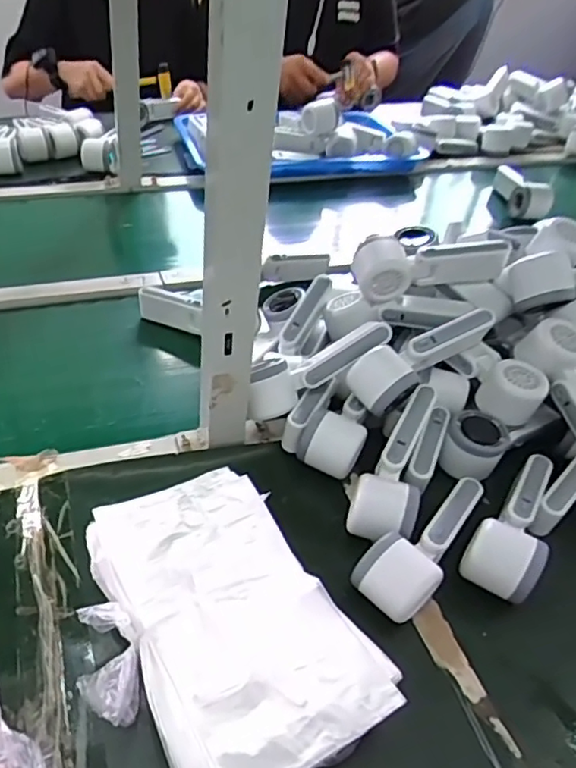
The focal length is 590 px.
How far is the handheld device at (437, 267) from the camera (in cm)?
68.6
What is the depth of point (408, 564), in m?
0.501
